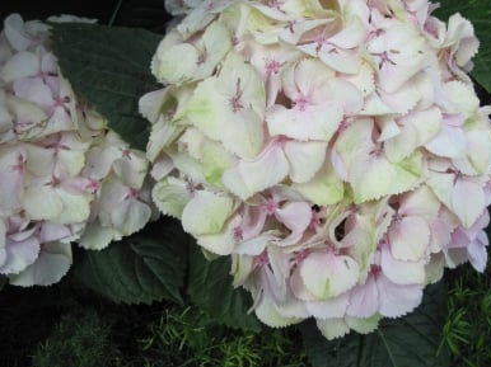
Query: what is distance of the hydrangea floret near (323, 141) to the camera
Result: 60.8 centimetres
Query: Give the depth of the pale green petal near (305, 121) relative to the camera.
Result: 60.7 centimetres
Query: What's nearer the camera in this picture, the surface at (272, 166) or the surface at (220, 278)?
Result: The surface at (272, 166)
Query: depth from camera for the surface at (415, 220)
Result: 63.2 centimetres
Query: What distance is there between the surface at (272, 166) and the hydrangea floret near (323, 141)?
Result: 2.6 centimetres
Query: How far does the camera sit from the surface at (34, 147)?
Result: 70.0 centimetres
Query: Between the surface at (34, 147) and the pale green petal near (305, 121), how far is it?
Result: 16.9 centimetres
